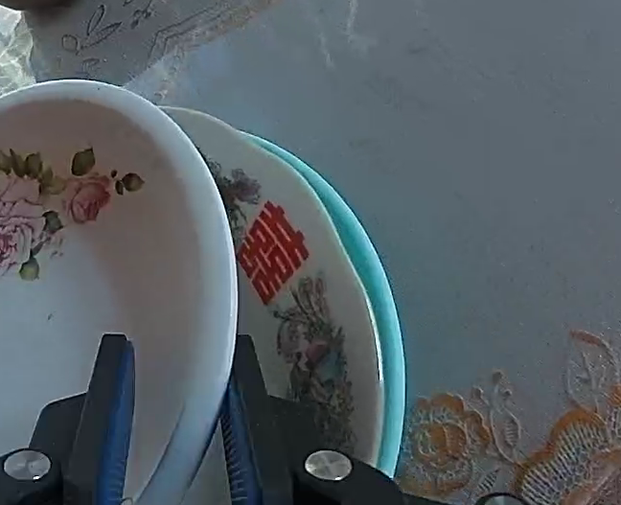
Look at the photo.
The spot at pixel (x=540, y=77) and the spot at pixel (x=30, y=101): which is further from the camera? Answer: The spot at pixel (x=540, y=77).
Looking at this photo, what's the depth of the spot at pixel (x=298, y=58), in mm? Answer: 220 millimeters.
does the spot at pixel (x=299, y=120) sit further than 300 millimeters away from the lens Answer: No.
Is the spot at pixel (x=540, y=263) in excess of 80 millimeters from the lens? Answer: Yes.
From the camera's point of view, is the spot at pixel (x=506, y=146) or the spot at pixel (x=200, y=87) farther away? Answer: The spot at pixel (x=200, y=87).
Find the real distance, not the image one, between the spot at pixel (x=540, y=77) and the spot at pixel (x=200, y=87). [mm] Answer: 135 millimeters.
